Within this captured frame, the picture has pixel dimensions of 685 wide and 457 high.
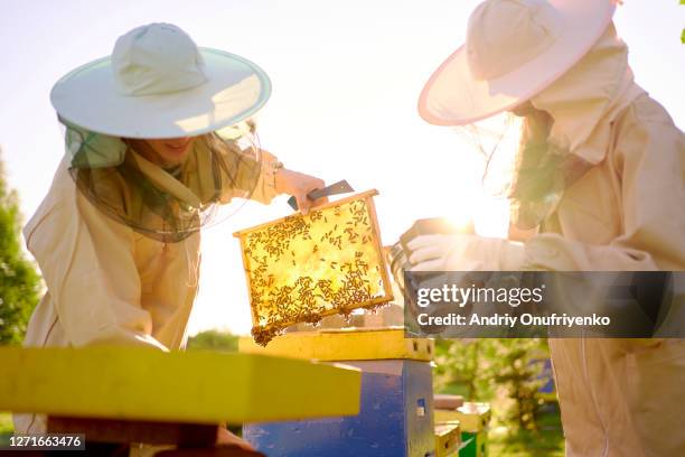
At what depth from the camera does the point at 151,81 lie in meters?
2.24

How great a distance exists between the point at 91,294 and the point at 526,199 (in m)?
1.42

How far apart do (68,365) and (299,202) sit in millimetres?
1606

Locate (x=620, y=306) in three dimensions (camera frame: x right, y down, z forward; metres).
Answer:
(0.83, 0.23, 2.14)

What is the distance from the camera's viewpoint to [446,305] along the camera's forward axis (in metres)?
2.30

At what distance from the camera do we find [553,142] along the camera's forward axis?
2.33m

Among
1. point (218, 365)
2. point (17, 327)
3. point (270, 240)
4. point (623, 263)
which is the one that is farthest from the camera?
point (17, 327)

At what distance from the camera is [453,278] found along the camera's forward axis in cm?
222

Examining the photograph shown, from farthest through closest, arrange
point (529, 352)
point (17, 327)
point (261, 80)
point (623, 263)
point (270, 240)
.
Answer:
1. point (17, 327)
2. point (529, 352)
3. point (270, 240)
4. point (261, 80)
5. point (623, 263)

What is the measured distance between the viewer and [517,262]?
7.04 ft

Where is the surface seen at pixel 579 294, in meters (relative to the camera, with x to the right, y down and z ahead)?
(0.70, 0.19, 2.13)

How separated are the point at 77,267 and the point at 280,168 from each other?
4.00 ft

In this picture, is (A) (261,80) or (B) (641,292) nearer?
(B) (641,292)

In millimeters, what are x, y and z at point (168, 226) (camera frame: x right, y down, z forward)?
(-567, -5, 2346)

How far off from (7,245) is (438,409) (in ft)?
88.8

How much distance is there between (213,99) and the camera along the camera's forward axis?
7.59ft

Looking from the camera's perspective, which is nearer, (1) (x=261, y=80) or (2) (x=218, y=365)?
(2) (x=218, y=365)

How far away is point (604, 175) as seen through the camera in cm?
233

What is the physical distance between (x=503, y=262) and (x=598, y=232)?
0.38 meters

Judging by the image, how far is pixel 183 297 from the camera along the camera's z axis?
2.46 m

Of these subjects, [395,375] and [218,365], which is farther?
[395,375]

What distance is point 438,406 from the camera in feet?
15.6

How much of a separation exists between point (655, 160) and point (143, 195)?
5.18 feet
